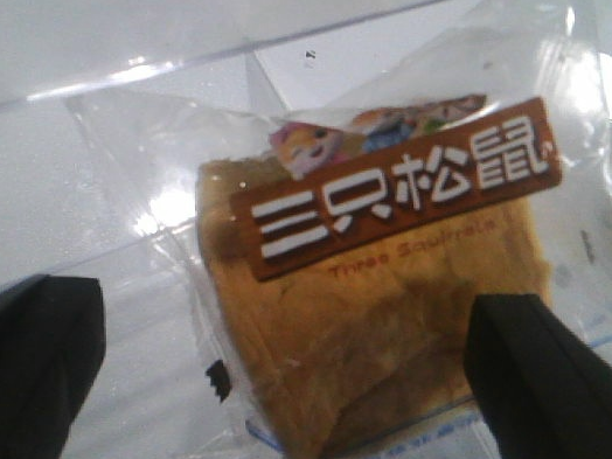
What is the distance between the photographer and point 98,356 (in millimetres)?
102

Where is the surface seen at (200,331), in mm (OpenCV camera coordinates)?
(-51, 49, 280)

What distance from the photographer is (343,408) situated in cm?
13.2

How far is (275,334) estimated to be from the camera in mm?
127

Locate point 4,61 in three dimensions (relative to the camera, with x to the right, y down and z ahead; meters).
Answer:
(-0.171, -0.095, 0.319)

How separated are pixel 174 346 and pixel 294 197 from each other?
0.184m

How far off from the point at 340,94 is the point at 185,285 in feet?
0.530

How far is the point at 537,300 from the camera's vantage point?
0.346ft

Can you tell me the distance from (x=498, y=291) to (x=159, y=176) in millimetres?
220

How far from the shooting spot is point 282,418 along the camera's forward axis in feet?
0.429

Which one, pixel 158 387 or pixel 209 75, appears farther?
pixel 209 75

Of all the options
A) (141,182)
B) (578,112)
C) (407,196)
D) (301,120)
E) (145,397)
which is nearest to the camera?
(407,196)

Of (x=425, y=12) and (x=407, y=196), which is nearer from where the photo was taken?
(x=407, y=196)

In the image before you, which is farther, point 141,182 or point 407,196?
point 141,182

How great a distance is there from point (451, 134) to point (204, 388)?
19.9 cm

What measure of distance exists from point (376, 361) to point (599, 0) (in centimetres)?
46.3

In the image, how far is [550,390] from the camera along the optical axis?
0.082 m

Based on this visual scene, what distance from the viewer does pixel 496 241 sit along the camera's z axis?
0.404ft

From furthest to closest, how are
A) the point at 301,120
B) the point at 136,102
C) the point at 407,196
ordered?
1. the point at 301,120
2. the point at 136,102
3. the point at 407,196

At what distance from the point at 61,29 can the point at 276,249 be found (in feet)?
0.948

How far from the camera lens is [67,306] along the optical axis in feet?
0.314

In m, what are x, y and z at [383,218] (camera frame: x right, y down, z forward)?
(0.016, -0.002, 0.115)

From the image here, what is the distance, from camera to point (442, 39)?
1.342ft
